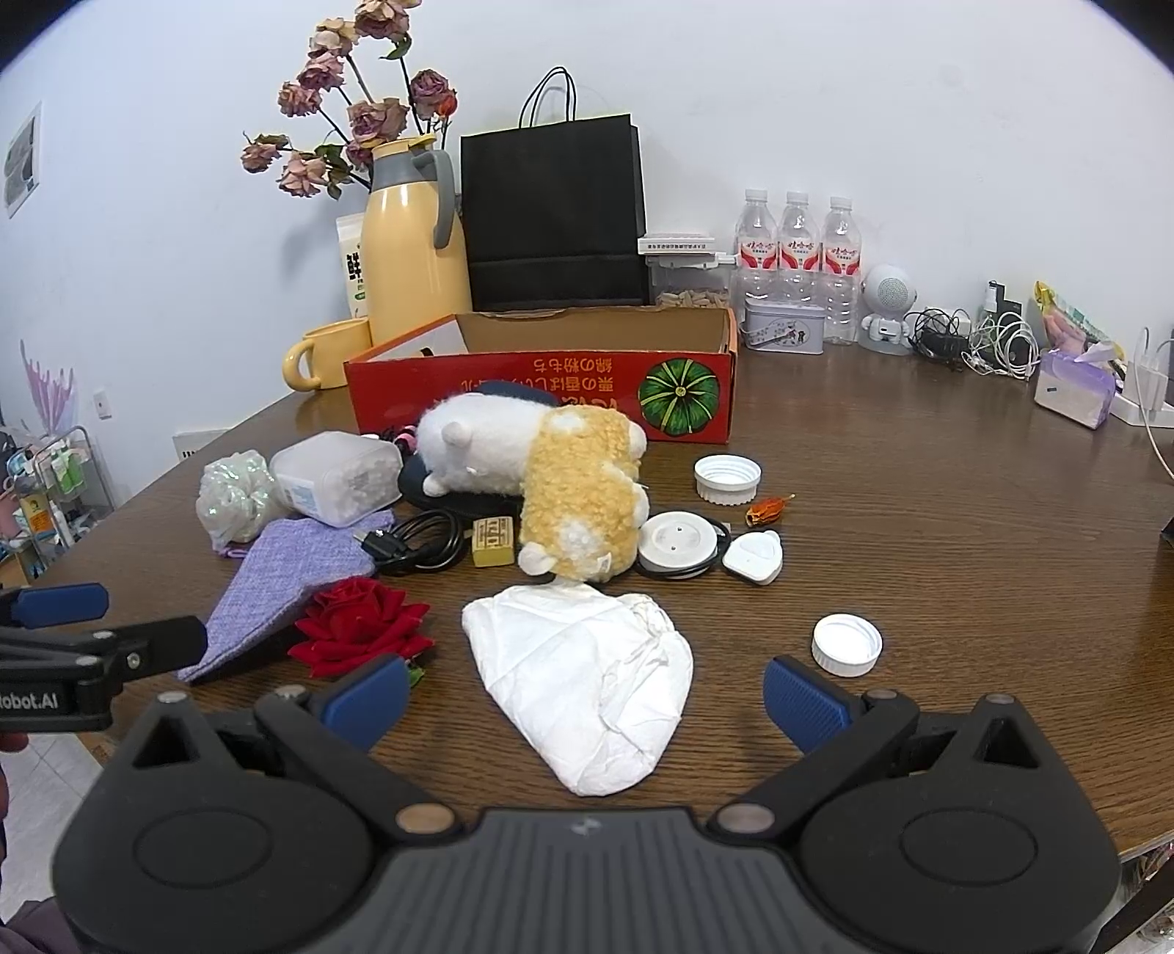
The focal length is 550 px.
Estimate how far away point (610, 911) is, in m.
0.043
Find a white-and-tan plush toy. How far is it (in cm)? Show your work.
Pixel: (585, 508)
Endpoints: (523, 488), (647, 498)
Apparent span = sqrt((647 - 523)^2 + (498 - 488)^2) = 124 px
True span: about 5.8 cm
Distance = focal length * true span / apparent span = 550 * 5.8 / 124 = 25.7 cm
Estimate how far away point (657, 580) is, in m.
0.262
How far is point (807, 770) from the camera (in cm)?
6.6
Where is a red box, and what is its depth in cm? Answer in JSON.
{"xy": [662, 365], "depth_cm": 37.5}
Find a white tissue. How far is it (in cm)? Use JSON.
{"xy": [593, 674], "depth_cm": 19.8}
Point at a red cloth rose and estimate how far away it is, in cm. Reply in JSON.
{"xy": [356, 621], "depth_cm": 19.8}
